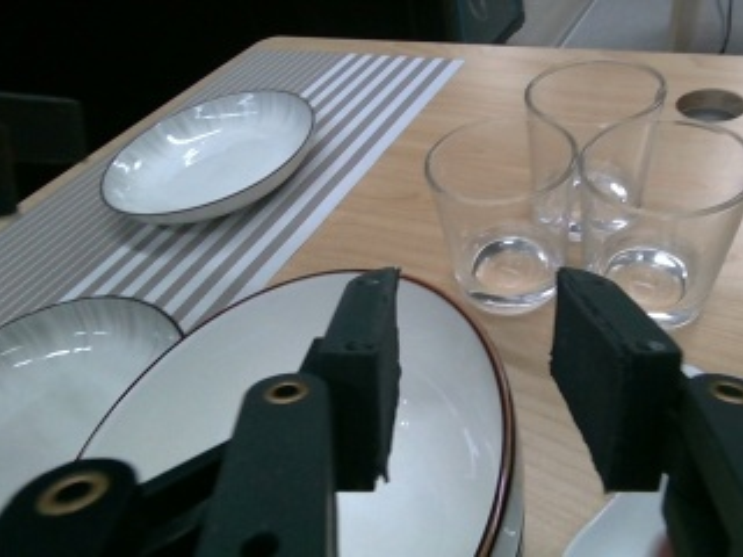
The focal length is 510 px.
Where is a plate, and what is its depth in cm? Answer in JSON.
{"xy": [210, 161], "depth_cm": 46.1}
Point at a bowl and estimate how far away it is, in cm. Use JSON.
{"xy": [38, 377], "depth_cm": 28.3}
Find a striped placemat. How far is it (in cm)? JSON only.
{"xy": [75, 251], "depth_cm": 40.1}
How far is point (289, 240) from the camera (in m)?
0.36
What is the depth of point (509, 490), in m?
0.13
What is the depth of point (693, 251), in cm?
21.1
